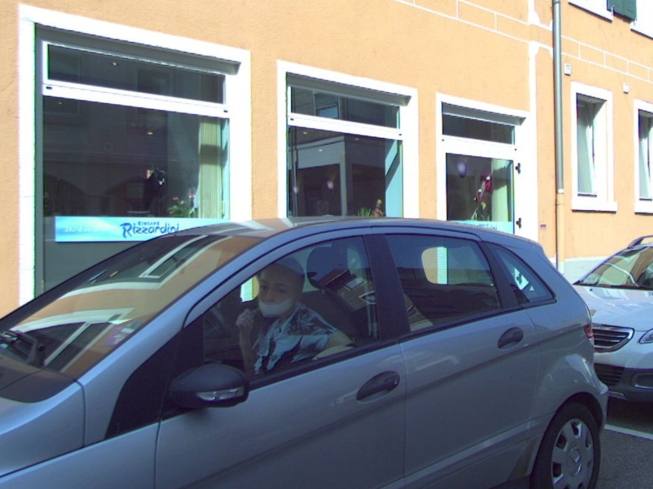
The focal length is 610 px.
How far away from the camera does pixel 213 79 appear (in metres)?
6.41

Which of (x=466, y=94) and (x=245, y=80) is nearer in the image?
(x=245, y=80)

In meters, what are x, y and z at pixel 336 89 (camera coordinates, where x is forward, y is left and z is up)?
(6.90, -0.11, 1.69)

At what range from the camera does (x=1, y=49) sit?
189 inches

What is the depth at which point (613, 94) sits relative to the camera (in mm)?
10319

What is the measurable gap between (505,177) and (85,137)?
6.77m

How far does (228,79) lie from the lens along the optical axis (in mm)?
5994

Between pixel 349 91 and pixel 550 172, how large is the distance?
384 centimetres

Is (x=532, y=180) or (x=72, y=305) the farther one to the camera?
(x=532, y=180)

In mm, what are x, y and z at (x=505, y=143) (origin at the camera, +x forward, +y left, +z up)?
(8685, -2563, 1399)

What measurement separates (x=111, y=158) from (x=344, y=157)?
4412 millimetres

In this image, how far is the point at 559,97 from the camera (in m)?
9.02

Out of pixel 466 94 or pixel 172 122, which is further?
pixel 466 94

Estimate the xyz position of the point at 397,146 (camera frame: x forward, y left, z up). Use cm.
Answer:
(779, -91, 121)

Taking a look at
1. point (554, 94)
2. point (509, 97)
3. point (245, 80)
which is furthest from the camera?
point (554, 94)

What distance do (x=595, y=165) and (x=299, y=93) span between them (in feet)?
18.4

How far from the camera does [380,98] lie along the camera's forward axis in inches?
288

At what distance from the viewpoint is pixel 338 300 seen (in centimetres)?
430

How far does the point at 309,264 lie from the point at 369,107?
6.39 m

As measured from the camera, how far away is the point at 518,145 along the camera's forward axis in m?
8.87

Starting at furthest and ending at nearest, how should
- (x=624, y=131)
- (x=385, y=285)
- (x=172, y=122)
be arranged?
(x=624, y=131) > (x=172, y=122) > (x=385, y=285)

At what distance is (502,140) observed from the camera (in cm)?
917

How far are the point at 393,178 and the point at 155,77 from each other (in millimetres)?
3165
